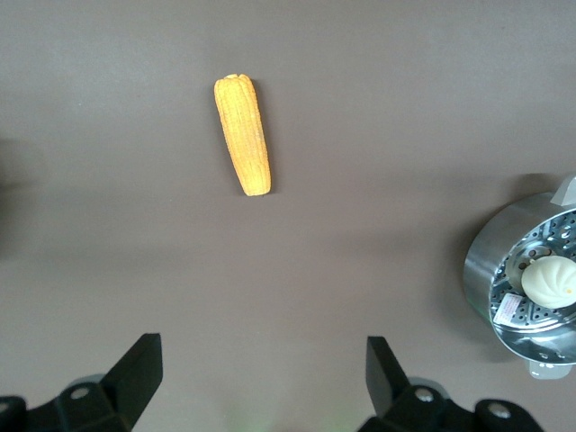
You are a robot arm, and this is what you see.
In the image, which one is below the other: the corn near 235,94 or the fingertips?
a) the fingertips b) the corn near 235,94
a
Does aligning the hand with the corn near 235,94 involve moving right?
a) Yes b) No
b
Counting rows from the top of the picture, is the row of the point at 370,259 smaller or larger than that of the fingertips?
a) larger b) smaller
b
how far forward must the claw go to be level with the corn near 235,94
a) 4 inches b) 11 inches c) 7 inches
b
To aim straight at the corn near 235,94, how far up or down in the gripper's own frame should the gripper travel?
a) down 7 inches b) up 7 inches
b
